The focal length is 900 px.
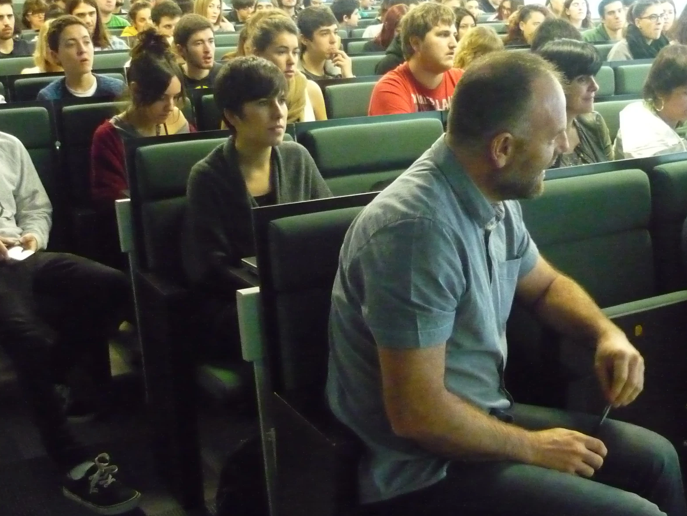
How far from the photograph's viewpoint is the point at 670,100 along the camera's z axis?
2.95 metres

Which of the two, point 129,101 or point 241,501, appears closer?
point 241,501

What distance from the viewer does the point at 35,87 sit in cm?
425

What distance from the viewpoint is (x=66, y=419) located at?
8.06ft

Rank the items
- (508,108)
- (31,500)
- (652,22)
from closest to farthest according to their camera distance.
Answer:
(508,108) → (31,500) → (652,22)

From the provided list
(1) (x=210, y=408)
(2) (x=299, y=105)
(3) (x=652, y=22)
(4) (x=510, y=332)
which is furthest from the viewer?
(3) (x=652, y=22)

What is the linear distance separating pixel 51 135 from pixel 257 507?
1.94 metres

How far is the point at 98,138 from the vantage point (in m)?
3.10

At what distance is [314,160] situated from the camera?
2.67 metres

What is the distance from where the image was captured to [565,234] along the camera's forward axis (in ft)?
6.59

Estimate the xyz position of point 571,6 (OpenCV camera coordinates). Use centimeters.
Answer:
(185, -205, 735)

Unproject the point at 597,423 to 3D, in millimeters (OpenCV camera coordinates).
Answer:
(459, 298, 1615)

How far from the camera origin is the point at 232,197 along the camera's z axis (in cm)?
227

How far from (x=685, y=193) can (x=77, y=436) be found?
5.65ft

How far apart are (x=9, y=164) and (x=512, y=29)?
154 inches

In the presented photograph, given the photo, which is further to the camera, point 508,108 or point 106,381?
point 106,381

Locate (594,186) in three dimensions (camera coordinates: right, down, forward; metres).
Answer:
(0.57, -0.16, 2.04)

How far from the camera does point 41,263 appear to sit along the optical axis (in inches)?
106

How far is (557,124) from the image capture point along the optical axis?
1.40 m

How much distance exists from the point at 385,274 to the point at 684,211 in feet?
3.71

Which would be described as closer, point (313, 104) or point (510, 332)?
point (510, 332)

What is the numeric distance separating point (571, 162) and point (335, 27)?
80.5 inches

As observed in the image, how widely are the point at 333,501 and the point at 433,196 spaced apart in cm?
50
